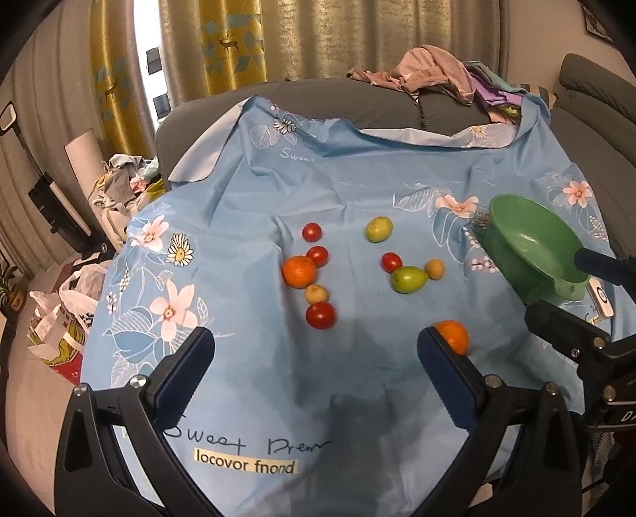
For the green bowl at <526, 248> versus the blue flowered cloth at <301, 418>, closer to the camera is the blue flowered cloth.
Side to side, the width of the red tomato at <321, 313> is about 3.1 centimetres.
